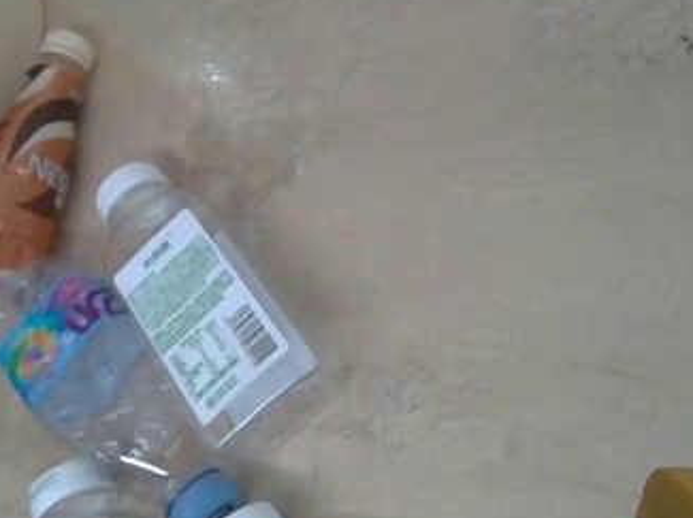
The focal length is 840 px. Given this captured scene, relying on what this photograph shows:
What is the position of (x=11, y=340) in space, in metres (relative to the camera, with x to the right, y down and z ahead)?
(-0.167, 0.041, 0.404)

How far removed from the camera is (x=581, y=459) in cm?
34.2

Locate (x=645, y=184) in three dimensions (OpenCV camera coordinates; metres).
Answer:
(0.120, -0.031, 0.359)

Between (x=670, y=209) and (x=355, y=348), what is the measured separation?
0.14 metres

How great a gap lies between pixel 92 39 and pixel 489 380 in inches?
13.05

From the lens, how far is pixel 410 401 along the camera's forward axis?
37.4 centimetres

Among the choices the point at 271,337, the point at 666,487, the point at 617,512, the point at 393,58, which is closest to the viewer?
the point at 666,487

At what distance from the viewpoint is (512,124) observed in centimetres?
38.9

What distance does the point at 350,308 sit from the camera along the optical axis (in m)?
0.40

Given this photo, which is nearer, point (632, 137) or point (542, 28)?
point (632, 137)

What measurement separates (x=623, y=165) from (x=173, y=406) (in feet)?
0.73

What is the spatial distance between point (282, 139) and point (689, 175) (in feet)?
0.63

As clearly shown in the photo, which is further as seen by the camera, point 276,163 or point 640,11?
point 276,163

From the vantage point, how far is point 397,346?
15.06 inches

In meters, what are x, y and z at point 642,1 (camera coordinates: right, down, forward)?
(0.129, -0.113, 0.380)

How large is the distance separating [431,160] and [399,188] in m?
0.02

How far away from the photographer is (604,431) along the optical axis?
1.119 ft

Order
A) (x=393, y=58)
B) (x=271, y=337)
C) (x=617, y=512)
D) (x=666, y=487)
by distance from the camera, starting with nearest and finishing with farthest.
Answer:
(x=666, y=487), (x=617, y=512), (x=271, y=337), (x=393, y=58)

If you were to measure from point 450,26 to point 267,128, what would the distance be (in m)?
0.11

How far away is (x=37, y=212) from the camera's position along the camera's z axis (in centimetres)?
44.8

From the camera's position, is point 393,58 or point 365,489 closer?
point 365,489

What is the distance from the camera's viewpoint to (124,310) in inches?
15.99

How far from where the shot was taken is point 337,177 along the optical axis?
418 mm
